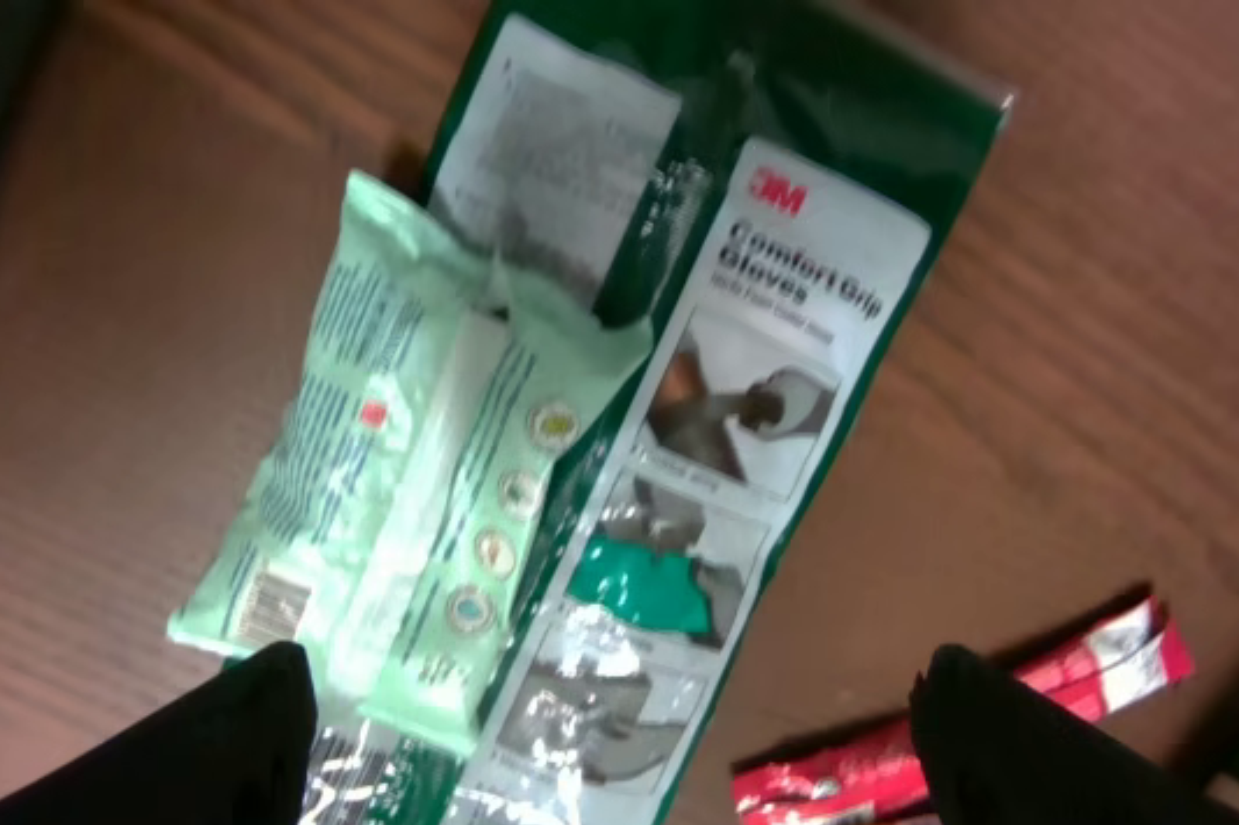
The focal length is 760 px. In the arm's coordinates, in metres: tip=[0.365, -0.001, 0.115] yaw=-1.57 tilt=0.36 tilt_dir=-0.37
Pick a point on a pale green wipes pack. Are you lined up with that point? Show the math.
Pale green wipes pack: pixel (456, 391)
Spot straight below the gripper: (550, 497)
Gap right in the image ≈ -0.023 m
Gap up in the image ≈ 0.030 m
Image right, in the arm's axes = (cos(yaw), sin(yaw)) = (cos(-1.57), sin(-1.57)) = (0.001, -1.000)
Image up, in the arm's axes = (-sin(yaw), cos(yaw)) = (1.000, 0.001)
Move = gap right × image right + gap up × image up = -0.023 × (0.001, -1.000) + 0.030 × (1.000, 0.001) = (0.030, 0.023) m
New position = tip + move = (0.365, -0.001) + (0.030, 0.023) = (0.395, 0.022) m
Length of the move = √(0.030² + 0.023²) = 0.038 m
Lined up (within 0.02 m)? 0.038 ≥ 0.02, so no
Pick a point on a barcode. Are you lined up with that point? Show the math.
Barcode: pixel (275, 600)
Spot straight below the gripper: (550, 497)
Gap right in the image ≈ -0.067 m
Gap up in the image ≈ -0.022 m
Image right, in the arm's axes = (cos(yaw), sin(yaw)) = (cos(-1.57), sin(-1.57)) = (0.001, -1.000)
Image up, in the arm's axes = (-sin(yaw), cos(yaw)) = (1.000, 0.001)
Move = gap right × image right + gap up × image up = -0.067 × (0.001, -1.000) + (-0.022) × (1.000, 0.001) = (-0.022, 0.067) m
New position = tip + move = (0.365, -0.001) + (-0.022, 0.067) = (0.343, 0.066) m
Length of the move = √((-0.022)² + 0.067²) = 0.071 m
Lined up (within 0.02 m)? 0.071 ≥ 0.02, so no
